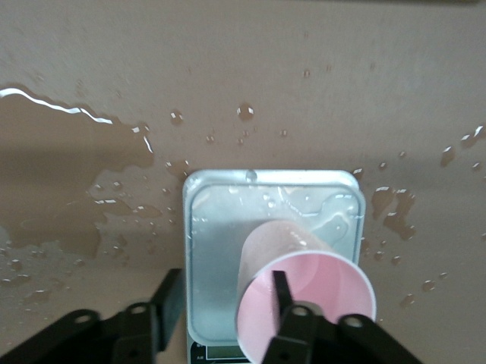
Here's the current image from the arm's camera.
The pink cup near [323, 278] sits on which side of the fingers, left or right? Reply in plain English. With the gripper as reference, the pink cup near [323, 278] sits to the right.
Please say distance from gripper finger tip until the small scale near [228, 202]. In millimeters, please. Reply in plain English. The small scale near [228, 202] sits 77 mm from the gripper's fingertips.
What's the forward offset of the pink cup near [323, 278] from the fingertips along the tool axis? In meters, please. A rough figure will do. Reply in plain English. The along-axis distance from the fingertips to the pink cup near [323, 278] works out to 0.06 m.
